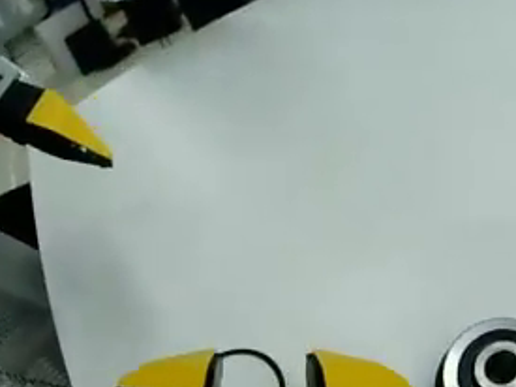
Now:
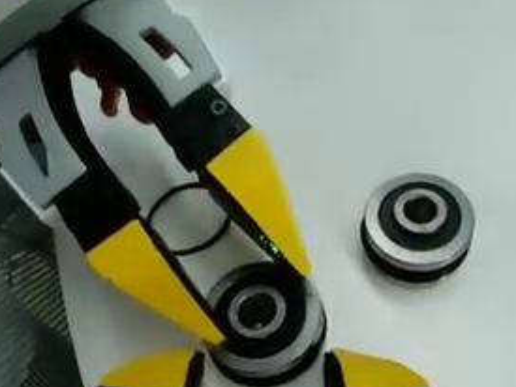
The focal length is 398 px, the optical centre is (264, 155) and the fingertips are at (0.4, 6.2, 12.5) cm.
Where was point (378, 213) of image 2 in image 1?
[457, 373]
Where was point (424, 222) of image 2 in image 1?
[507, 381]
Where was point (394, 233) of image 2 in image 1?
out of view
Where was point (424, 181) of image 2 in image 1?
[498, 328]
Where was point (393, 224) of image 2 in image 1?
out of view
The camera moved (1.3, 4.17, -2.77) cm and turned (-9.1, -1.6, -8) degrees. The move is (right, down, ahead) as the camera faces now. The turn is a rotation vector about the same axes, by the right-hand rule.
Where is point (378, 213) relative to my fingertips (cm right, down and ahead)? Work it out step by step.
In image 1: (457, 373)
Lens distortion: too large to triangulate
Depth ≈ 14.0 cm
Right of the camera = (x - centre x) × depth / focal length = (378 - 264) × 14.0 / 398 = 4.0 cm
Down from the camera = (y - centre y) × depth / focal length = (213 - 155) × 14.0 / 398 = 2.0 cm
From the fingertips = (right, down, depth) - fingertips = (4.0, 2.0, 14.0) - (0.4, 6.2, 12.5) = (3.6, -4.2, 1.5) cm
Would the fingertips close on that exact spot? no
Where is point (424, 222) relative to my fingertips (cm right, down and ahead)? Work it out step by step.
In image 1: (507, 381)
Lens distortion: too large to triangulate
Depth ≈ 13.4 cm
Right of the camera ≈ 5.8 cm
Down from the camera ≈ 2.4 cm
From the fingertips = (right, down, depth) - fingertips = (5.8, 2.4, 13.4) - (0.4, 6.2, 12.5) = (5.4, -3.8, 0.9) cm
Would the fingertips close on that exact spot? no
